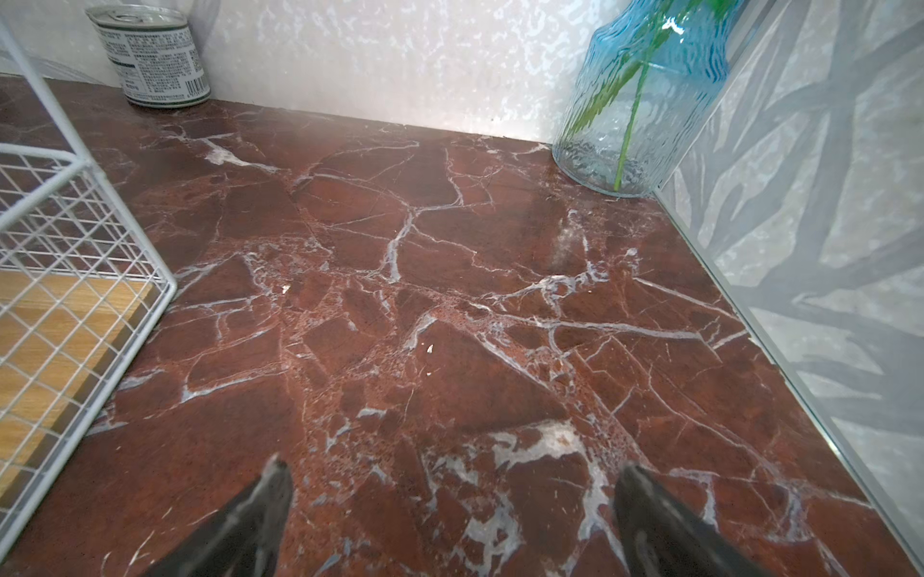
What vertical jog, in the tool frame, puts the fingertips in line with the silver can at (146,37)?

up by 5.8 inches

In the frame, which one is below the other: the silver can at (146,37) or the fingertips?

the fingertips

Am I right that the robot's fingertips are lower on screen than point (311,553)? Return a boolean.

false

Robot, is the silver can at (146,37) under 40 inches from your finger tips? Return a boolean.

true

